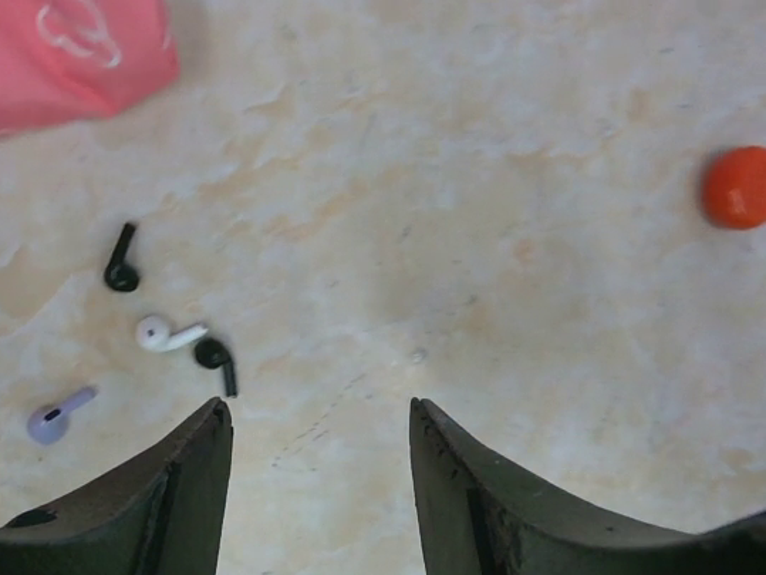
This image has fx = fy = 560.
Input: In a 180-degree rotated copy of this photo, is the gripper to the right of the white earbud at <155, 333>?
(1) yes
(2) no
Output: (2)
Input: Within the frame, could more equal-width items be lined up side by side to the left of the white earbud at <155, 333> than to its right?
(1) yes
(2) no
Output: (2)
